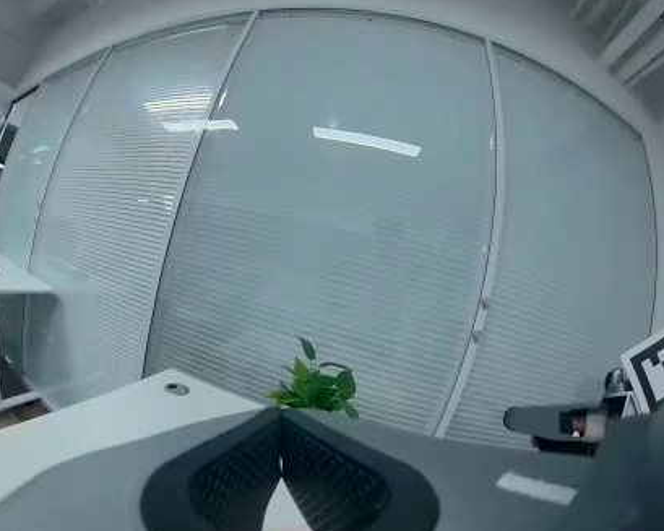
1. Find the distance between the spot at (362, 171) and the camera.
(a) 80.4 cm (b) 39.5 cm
a
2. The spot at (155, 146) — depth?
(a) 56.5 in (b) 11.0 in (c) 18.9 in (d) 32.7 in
d
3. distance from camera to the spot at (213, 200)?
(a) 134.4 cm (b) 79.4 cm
b
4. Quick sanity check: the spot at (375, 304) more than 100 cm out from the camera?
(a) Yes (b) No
b
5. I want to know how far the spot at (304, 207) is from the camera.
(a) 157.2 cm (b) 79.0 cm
b
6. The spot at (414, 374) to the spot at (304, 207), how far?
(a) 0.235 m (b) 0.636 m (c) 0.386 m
b
